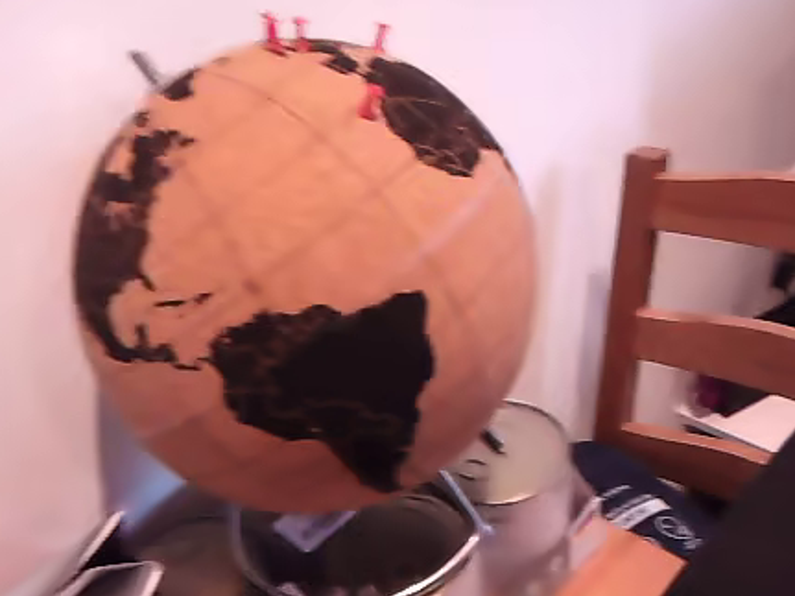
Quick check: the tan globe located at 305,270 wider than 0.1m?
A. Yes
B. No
A
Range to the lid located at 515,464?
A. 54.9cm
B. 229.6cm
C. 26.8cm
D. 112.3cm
A
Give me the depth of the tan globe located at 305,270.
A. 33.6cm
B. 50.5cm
A
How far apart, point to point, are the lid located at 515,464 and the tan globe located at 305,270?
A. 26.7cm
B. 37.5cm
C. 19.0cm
A
